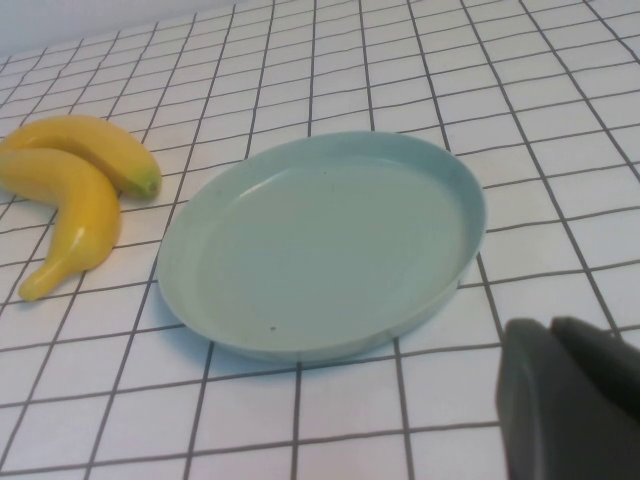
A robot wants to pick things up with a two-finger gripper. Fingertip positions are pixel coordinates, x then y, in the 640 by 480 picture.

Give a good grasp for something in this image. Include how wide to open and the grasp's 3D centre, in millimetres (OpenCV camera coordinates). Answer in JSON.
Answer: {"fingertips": [[412, 283], [471, 310]], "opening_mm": 33, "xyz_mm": [63, 24, 294]}

